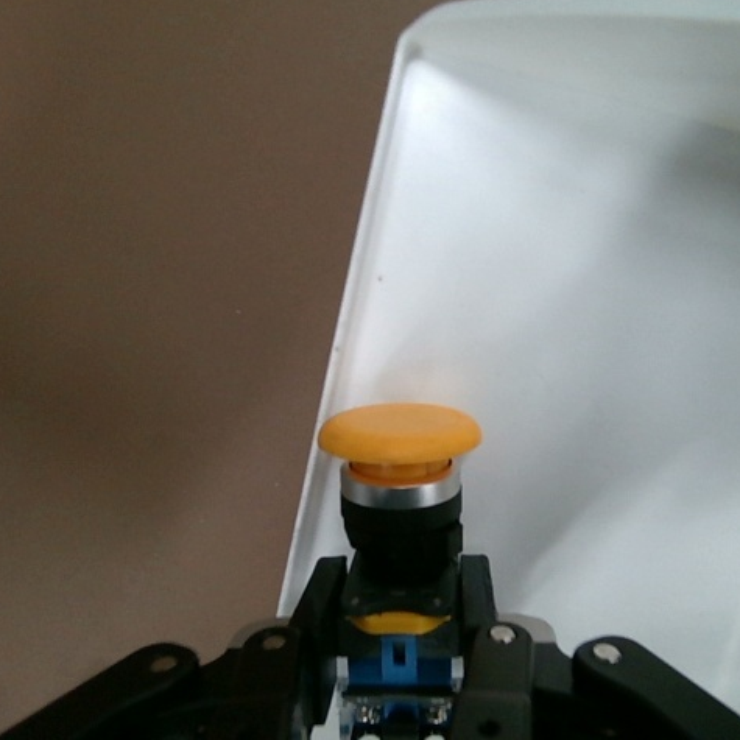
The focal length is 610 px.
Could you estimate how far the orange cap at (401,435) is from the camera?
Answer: About 13.4 centimeters.
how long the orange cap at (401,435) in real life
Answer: I make the orange cap at (401,435) about 3.6 centimeters.
